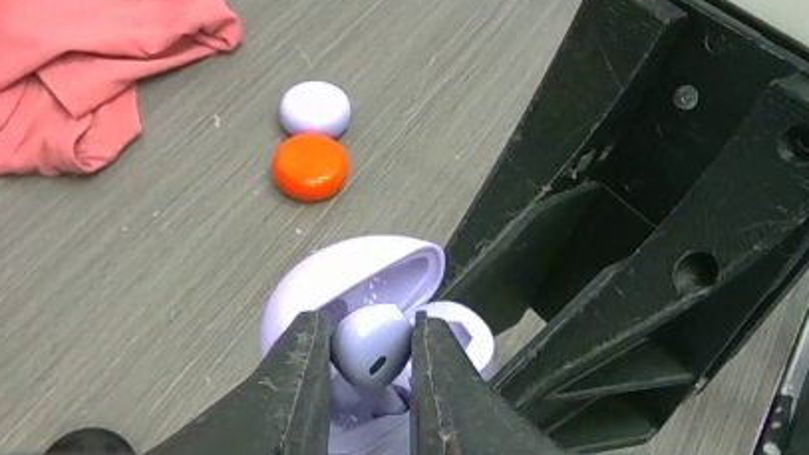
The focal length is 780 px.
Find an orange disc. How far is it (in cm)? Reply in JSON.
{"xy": [309, 161], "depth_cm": 49.9}
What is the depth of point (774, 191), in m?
0.157
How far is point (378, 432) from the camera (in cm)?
15.7
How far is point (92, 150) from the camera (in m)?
0.505
